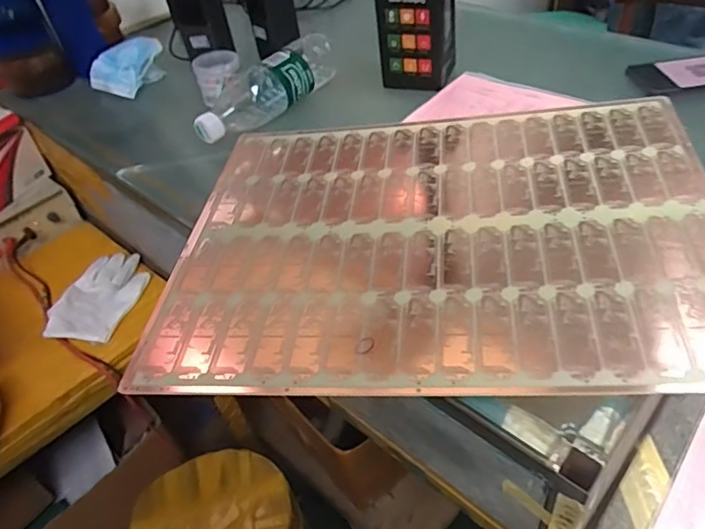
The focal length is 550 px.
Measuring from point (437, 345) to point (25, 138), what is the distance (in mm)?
725

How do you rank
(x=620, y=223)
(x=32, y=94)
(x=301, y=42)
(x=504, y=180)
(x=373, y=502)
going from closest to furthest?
(x=620, y=223) < (x=504, y=180) < (x=301, y=42) < (x=32, y=94) < (x=373, y=502)

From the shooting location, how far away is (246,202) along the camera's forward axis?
59.4 centimetres

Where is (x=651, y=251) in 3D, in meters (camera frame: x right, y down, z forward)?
(0.251, -0.011, 0.440)

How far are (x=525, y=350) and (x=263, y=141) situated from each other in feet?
1.38

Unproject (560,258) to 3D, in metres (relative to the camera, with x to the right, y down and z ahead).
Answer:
(0.179, -0.005, 0.457)

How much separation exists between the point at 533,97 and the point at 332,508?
80.4 cm

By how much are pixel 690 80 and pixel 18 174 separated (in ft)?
3.04

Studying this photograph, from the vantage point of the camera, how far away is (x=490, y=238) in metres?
0.49

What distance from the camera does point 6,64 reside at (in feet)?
2.66

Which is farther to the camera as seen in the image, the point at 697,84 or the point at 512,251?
the point at 697,84

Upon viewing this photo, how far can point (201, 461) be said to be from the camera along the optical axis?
0.83m

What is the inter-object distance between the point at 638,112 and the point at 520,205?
0.632 ft

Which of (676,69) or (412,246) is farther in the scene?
(676,69)

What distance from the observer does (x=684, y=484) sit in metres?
0.55

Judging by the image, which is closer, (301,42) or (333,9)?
(301,42)

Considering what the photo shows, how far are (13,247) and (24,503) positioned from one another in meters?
0.40

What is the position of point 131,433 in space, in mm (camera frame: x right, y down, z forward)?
(-373, 288, 964)

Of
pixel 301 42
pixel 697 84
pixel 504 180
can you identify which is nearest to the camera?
pixel 504 180

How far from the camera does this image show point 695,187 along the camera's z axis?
478 mm

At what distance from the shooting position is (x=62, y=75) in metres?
0.89

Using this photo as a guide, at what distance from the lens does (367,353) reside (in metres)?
0.43

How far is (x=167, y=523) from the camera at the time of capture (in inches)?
30.14
